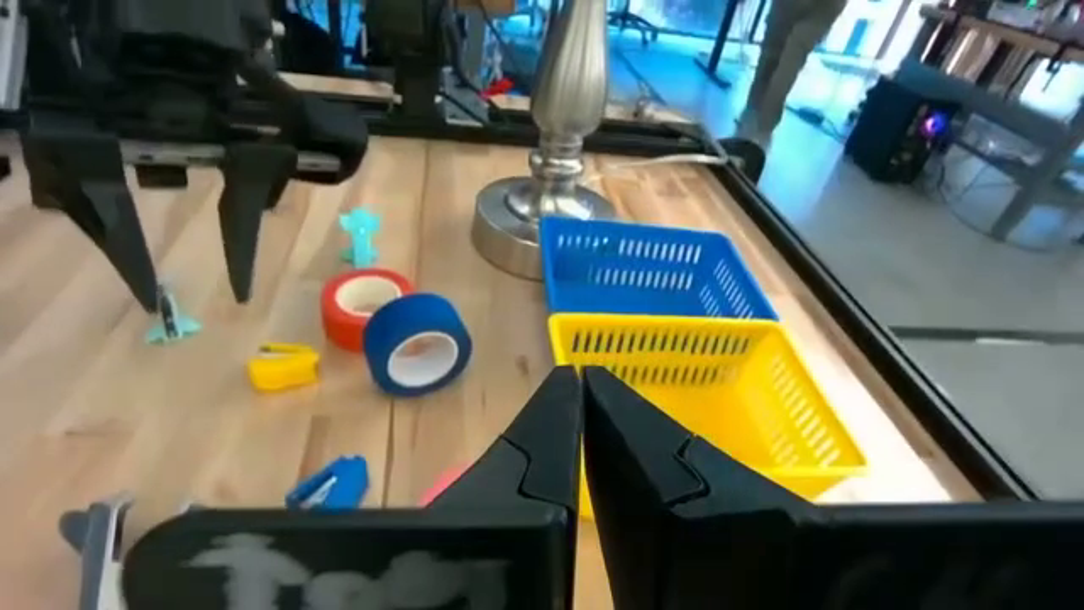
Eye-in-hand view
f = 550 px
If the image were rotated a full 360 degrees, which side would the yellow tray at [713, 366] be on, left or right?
Right.
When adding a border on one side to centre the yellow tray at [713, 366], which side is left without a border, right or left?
Left.
